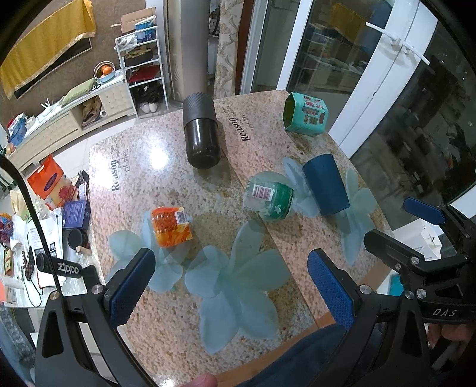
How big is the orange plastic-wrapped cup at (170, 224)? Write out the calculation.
True size ~ 6.0 cm
Edges: (166, 207), (176, 245)
Apparent size = sqrt((176 - 166)**2 + (245 - 207)**2) = 39 px
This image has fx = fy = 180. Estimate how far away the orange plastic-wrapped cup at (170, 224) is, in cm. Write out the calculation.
Depth = focal length * true size / apparent size = 180 * 6.0 / 39 = 27.7 cm
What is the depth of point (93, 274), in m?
0.482
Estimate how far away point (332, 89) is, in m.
1.945
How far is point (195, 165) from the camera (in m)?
0.341
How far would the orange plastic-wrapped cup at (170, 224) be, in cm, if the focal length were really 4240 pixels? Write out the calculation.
Depth = focal length * true size / apparent size = 4240 * 6.0 / 39 = 652.3 cm
